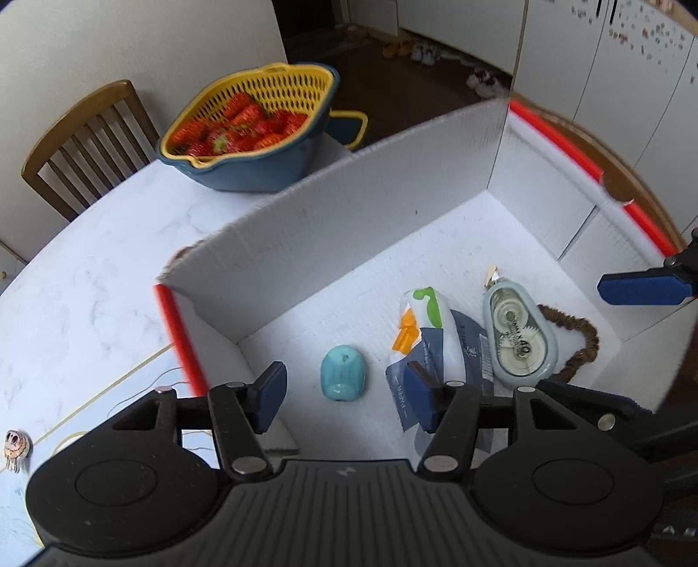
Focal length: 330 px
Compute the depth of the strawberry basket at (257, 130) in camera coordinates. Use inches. approximately 10.8 inches
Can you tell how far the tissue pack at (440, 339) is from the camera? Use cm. approximately 17.9 centimetres
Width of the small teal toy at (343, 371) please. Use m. approximately 0.031 metres
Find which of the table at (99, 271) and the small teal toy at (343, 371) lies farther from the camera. the table
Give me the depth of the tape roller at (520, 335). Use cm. approximately 20.3 centimetres
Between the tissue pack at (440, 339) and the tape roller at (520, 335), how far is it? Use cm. approximately 7.2 centimetres
